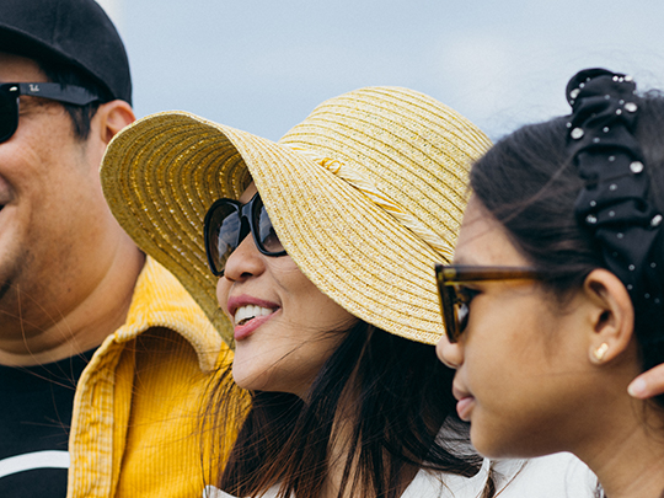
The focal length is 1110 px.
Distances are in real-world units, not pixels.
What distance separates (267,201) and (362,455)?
590 mm

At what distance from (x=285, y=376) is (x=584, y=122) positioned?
3.21ft

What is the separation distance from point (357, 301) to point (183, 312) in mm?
831

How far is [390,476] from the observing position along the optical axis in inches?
93.2

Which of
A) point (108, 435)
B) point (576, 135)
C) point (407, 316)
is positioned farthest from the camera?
point (108, 435)

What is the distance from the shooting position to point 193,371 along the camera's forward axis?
2.90 metres

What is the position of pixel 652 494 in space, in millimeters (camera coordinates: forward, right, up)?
(1564, 450, -346)

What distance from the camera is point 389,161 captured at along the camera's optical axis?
243cm

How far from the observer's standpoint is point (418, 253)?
7.69 ft

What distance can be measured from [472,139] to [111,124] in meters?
1.23

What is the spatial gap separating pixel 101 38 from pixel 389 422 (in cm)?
155

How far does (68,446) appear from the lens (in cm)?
285

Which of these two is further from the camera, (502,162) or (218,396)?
(218,396)

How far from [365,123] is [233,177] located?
0.46 meters

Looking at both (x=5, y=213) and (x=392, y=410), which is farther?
(x=5, y=213)

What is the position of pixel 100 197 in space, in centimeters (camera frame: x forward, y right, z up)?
(315, -66, 15)

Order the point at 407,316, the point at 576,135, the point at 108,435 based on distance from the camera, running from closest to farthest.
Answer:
the point at 576,135, the point at 407,316, the point at 108,435

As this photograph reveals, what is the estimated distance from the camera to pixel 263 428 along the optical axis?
8.69 ft

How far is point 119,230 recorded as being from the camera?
10.6 feet

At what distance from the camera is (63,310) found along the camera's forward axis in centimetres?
310

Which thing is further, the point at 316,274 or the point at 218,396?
the point at 218,396

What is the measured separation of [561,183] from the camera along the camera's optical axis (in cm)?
157

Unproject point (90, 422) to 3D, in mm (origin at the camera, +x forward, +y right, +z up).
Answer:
(2785, -611, -438)
